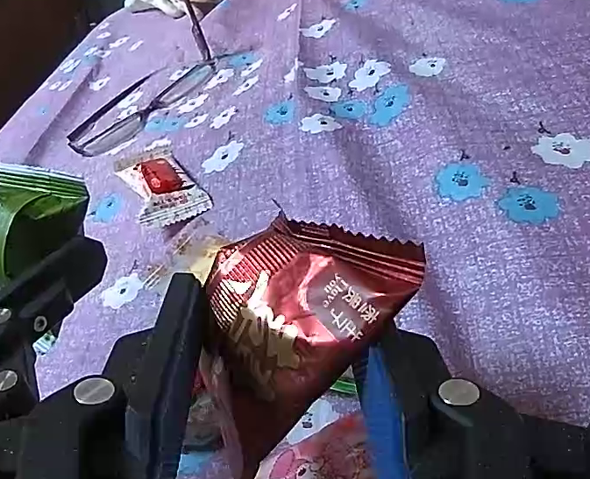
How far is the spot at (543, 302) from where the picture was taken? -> Around 6.5 in
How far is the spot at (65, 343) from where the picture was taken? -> Around 10.1 in
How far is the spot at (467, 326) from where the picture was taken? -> Around 6.9 in
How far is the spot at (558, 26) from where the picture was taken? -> Around 10.0 in
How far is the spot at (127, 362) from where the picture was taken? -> Around 3.7 in
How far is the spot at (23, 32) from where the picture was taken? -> Around 55.6 in
